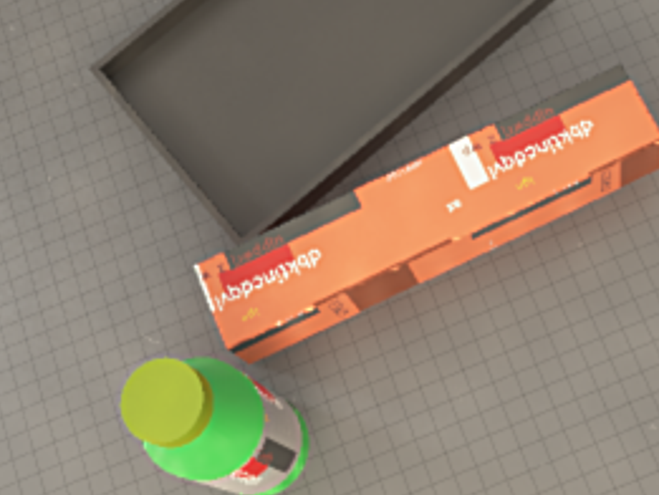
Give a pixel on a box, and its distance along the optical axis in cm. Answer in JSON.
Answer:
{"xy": [430, 215], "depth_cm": 54.9}

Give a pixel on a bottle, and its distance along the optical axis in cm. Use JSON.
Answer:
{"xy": [215, 425], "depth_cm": 46.5}

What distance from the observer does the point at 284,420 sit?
0.530m

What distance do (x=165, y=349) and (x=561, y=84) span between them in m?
0.225

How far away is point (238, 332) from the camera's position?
1.813 feet

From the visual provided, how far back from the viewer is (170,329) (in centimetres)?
60.0

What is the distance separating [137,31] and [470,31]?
0.165 metres

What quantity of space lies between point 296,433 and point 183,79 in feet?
0.631

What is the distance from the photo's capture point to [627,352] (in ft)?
1.813

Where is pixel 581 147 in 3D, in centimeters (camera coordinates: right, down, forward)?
(11.0, -4.4, 54.2)

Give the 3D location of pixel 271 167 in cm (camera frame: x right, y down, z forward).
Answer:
(-2.8, -3.8, 60.8)

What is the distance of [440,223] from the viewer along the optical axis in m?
0.547

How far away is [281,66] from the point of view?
622 millimetres

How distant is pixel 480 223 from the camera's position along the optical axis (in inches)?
21.37

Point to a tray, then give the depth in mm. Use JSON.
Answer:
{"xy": [321, 36], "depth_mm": 622}

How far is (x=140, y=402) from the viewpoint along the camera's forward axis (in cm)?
45.2

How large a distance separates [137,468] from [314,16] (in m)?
0.233
